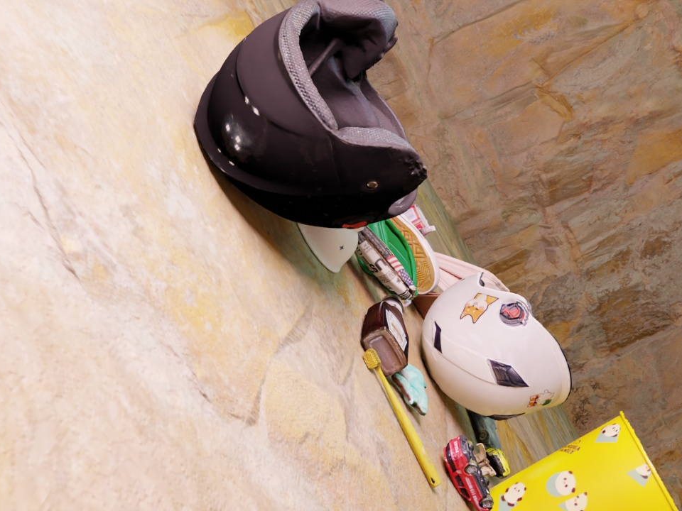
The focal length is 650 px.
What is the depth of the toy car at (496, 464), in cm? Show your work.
Opposite edges: (488, 446), (503, 477)
Actual size across the view ≈ 6.0 cm
Size in pixels = √((503 − 488)² + (477 − 446)²) = 34 px
Depth = focal length × actual size / size in pixels = 650 × 6.0 / 34 = 114.7 cm
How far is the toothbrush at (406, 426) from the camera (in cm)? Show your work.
Opposite edges: (366, 350), (436, 487)
Actual size across the view ≈ 19.5 cm
Size in pixels = √((436 − 366)² + (487 − 350)²) = 154 px
Depth = focal length × actual size / size in pixels = 650 × 19.5 / 154 = 82.3 cm
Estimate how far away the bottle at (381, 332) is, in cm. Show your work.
Opposite edges: (376, 303), (389, 377)
Actual size across the view ≈ 10.9 cm
Size in pixels = √((389 − 376)² + (377 − 303)²) = 75 px
Depth = focal length × actual size / size in pixels = 650 × 10.9 / 75 = 94.5 cm
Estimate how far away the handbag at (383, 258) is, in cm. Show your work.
Opposite edges: (358, 241), (418, 292)
Actual size across the view ≈ 13.4 cm
Size in pixels = √((418 − 358)² + (292 − 241)²) = 79 px
Depth = focal length × actual size / size in pixels = 650 × 13.4 / 79 = 110.3 cm
